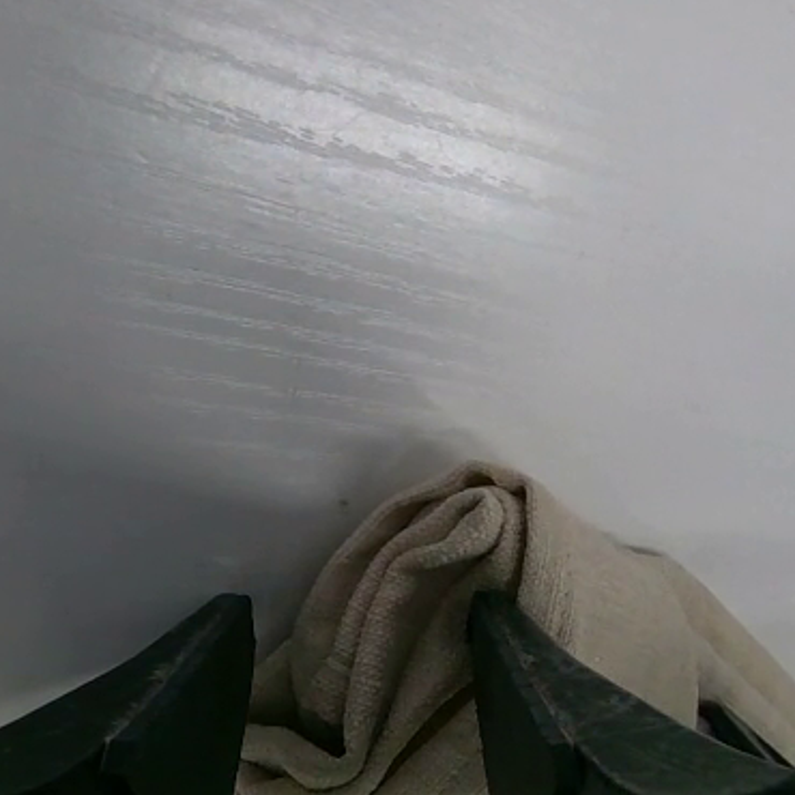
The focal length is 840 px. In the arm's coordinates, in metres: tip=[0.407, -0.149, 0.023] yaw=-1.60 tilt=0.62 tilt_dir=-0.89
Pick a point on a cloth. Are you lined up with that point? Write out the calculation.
Cloth: pixel (359, 772)
Where the gripper would land, going straight down: (359, 606)
Gap right in the picture: about -0.007 m
Gap up in the picture: about -0.025 m
Picture right, in the arm's axes = (cos(yaw), sin(yaw)) = (cos(-1.60), sin(-1.60)) = (-0.029, -1.000)
Picture up, in the arm's axes = (-sin(yaw), cos(yaw)) = (1.000, -0.029)
Move = gap right * picture right + gap up * picture up = -0.007 * (-0.029, -1.000) + (-0.025) * (1.000, -0.029) = (-0.025, 0.008) m
Goal = tip + move = (0.407, -0.149) + (-0.025, 0.008) = (0.382, -0.141) m
Length of the move = sqrt((-0.025)^2 + 0.008^2) = 0.026 m
Lined up (within 0.02 m)? 0.026 >= 0.02, so no
